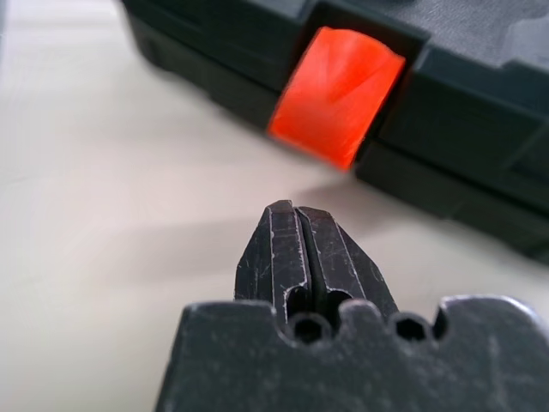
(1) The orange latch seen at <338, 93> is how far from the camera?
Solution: About 3.7 in.
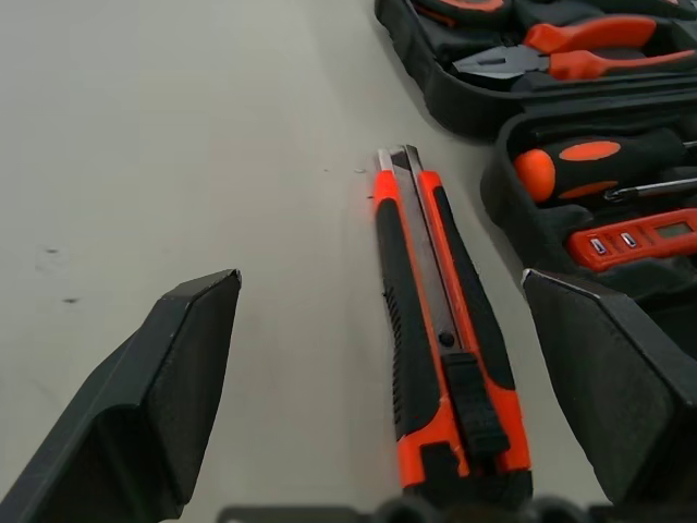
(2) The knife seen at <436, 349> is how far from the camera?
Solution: About 5.3 in.
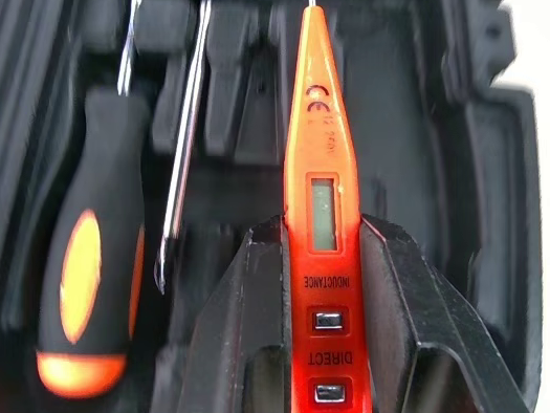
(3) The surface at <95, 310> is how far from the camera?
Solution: About 4.0 in.
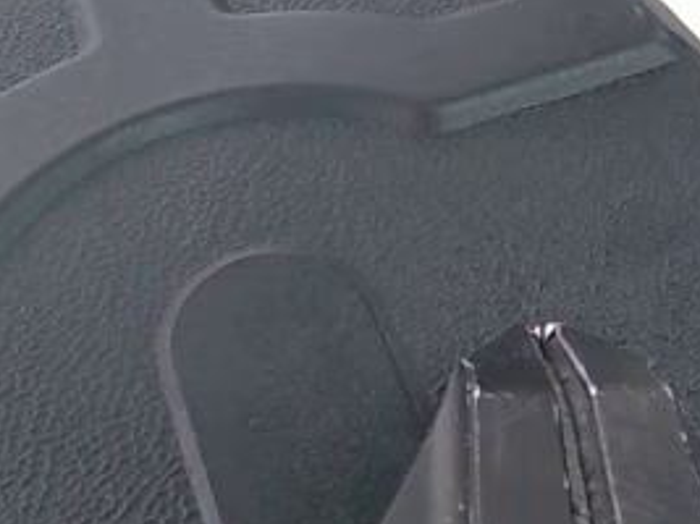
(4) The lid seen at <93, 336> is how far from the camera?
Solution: About 4.3 in.
